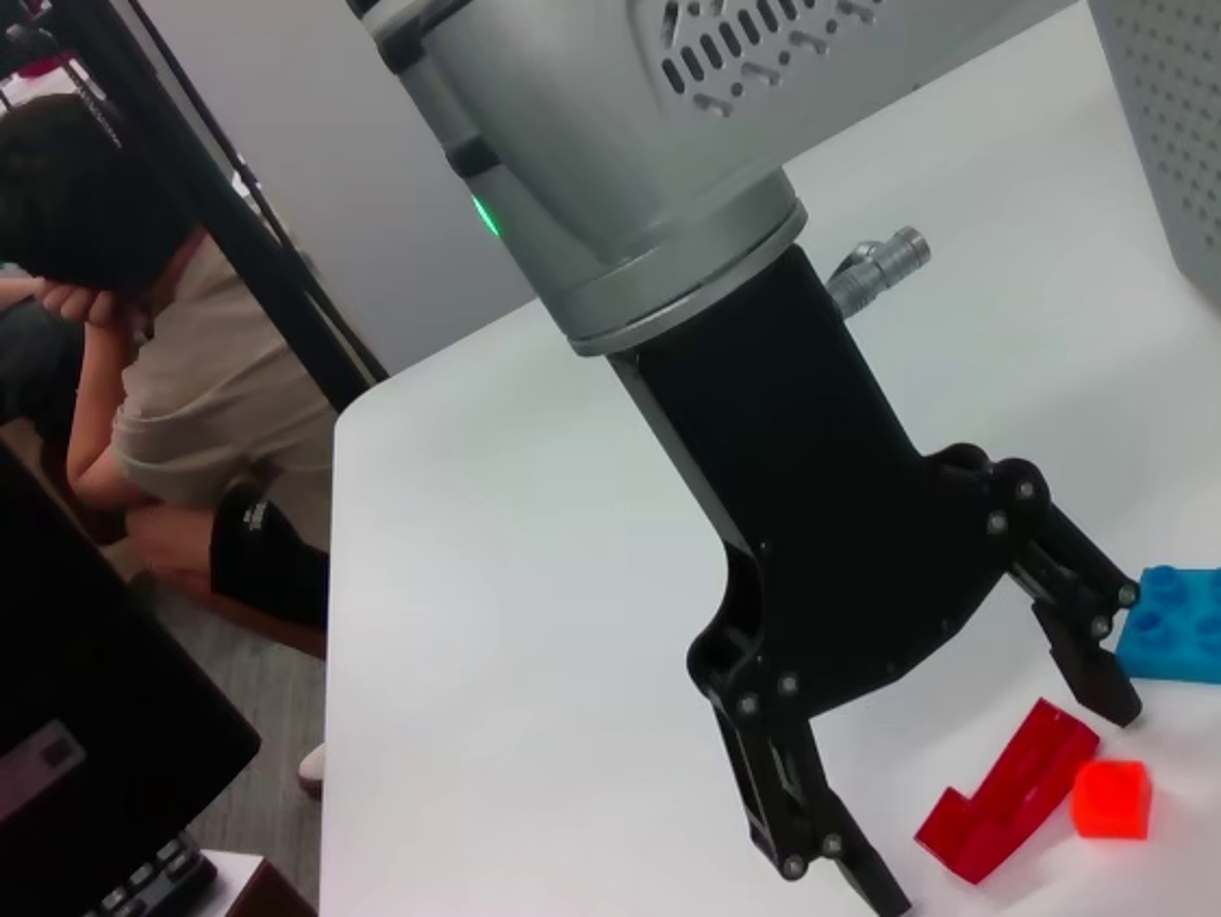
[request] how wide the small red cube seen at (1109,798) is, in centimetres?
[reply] I'd put it at 1.7 centimetres.
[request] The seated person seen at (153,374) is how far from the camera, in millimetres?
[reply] I'd estimate 1358 millimetres.
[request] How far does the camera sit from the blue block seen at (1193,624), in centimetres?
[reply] Roughly 33.5 centimetres.
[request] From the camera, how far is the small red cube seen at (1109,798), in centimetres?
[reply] About 31.0 centimetres from the camera.
